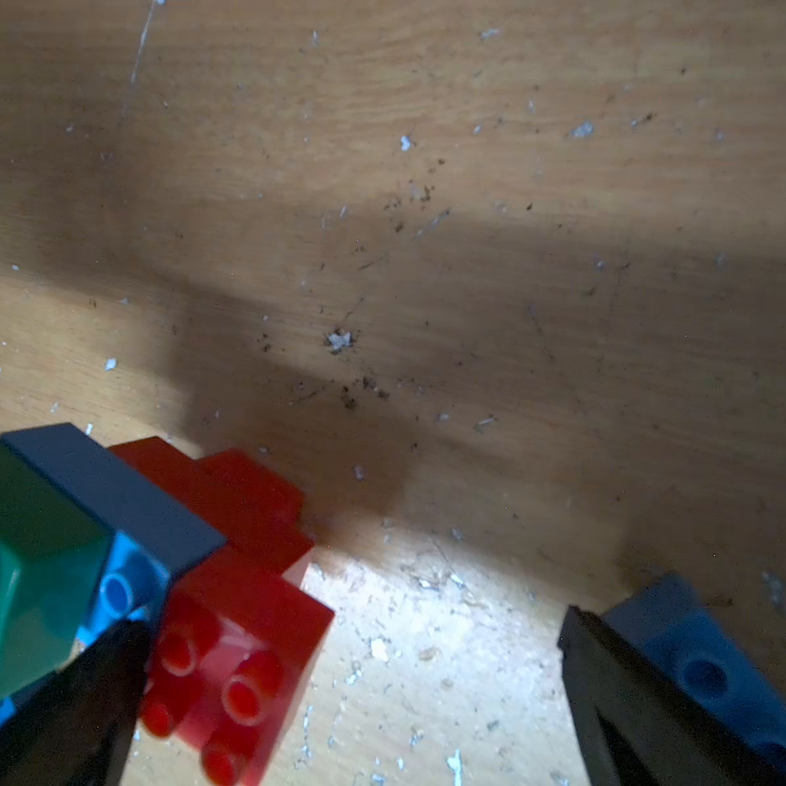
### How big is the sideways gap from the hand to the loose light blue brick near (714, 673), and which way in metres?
right: 0.070

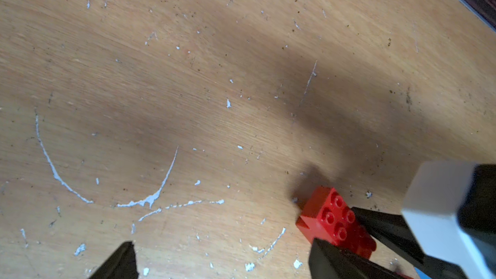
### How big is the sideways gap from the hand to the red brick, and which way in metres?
right: 0.097

